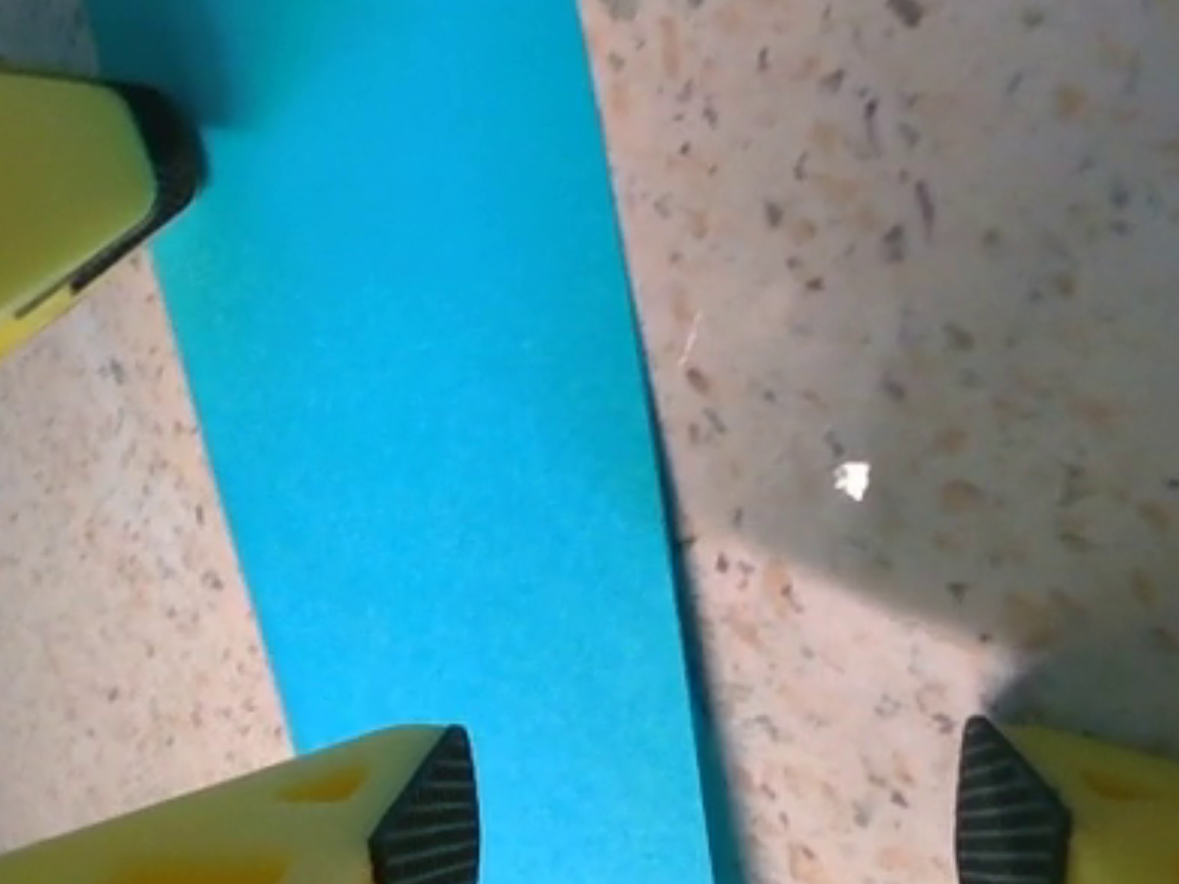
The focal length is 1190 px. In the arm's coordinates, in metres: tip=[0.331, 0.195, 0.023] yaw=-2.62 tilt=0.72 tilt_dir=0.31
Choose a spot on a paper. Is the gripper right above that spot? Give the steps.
Paper: at (396, 303)
Where the gripper would land: (830, 694)
Offset right in the picture ≈ -0.059 m
Offset up in the picture ≈ 0.025 m
Picture right, in the arm's axes = (cos(yaw), sin(yaw)) = (cos(-2.62), sin(-2.62)) = (-0.867, -0.498)
Picture up, in the arm's axes = (-sin(yaw), cos(yaw)) = (0.498, -0.867)
Move = offset right × picture right + offset up × picture up = -0.059 × (-0.867, -0.498) + 0.025 × (0.498, -0.867) = (0.064, 0.008) m
Goal = tip + move = (0.331, 0.195) + (0.064, 0.008) = (0.395, 0.203) m
Length of the move = √(0.064² + 0.008²) = 0.064 m
Lined up (within 0.02 m)? 0.064 ≥ 0.02, so no
